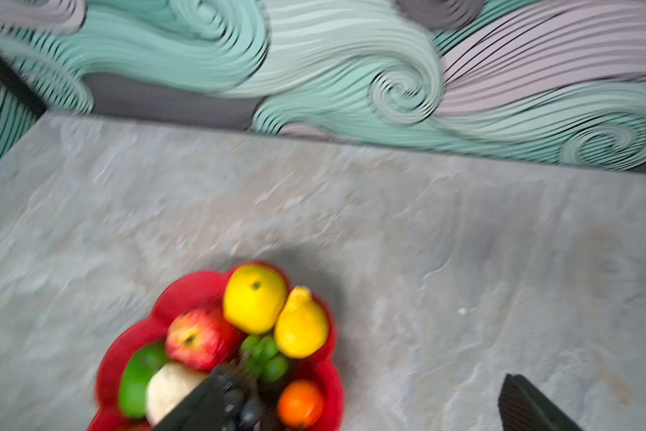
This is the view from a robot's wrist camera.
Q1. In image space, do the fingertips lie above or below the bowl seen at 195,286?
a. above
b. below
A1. b.

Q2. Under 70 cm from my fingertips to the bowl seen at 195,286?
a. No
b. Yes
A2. b.

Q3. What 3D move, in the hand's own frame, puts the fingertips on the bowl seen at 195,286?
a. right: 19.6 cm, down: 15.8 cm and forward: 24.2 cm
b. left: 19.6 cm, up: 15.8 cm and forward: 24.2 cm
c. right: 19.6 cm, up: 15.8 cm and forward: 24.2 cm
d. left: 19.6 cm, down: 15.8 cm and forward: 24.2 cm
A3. d.

